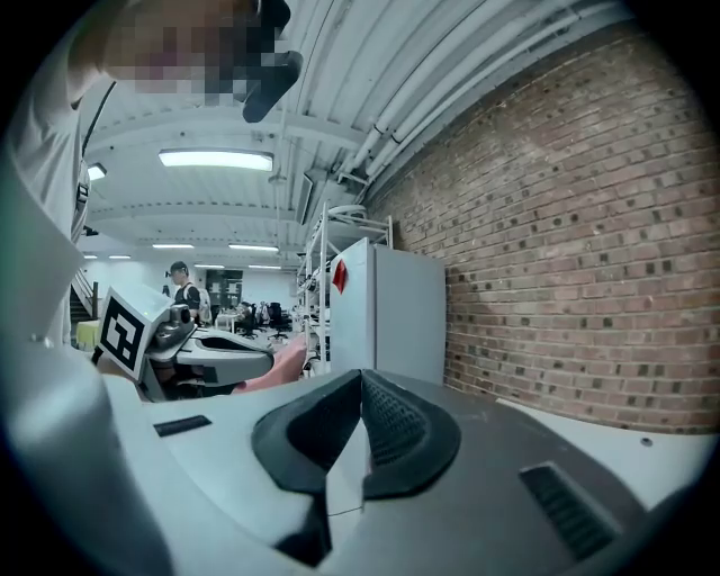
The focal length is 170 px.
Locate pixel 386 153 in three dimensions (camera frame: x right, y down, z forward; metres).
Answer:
(0.214, -1.153, 1.245)

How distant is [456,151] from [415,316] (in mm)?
1152

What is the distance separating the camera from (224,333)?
0.19 metres

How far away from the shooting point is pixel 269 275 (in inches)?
161.53

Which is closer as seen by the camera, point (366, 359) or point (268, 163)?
point (366, 359)

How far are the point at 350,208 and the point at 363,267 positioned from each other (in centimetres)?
88.5

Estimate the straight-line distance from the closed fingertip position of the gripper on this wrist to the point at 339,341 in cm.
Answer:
90.1

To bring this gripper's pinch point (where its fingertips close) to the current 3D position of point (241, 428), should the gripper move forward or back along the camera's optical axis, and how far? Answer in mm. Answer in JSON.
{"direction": "back", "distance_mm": 63}

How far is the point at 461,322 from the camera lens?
919 millimetres

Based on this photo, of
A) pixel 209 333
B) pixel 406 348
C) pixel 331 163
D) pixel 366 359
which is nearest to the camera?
pixel 209 333

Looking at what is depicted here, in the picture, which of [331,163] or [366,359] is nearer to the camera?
[366,359]

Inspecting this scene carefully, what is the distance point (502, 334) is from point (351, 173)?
1.91 metres

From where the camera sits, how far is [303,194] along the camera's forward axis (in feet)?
6.68

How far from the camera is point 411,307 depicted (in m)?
0.82

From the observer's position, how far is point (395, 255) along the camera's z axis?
2.614 ft

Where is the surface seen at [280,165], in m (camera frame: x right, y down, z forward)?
(-0.987, -1.477, 1.708)

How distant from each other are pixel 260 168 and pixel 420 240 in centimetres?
164.8

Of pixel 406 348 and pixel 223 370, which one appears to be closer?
pixel 223 370

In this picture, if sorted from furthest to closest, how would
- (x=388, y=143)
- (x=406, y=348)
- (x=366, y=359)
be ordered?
(x=388, y=143), (x=406, y=348), (x=366, y=359)

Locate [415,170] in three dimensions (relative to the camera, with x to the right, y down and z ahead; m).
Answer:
(0.472, -1.019, 1.284)

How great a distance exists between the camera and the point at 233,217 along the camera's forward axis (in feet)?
8.26

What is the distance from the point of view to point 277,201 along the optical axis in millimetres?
2503

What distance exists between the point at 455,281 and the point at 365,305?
2.094ft

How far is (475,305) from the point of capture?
33.32 inches

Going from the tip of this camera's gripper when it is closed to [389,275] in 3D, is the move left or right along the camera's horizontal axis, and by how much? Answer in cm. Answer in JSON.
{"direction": "right", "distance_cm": 13.6}

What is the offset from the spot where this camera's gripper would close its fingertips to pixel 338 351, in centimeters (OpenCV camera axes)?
(-13.4, 33.3, 86.7)

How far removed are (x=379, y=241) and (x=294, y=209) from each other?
7.016 feet
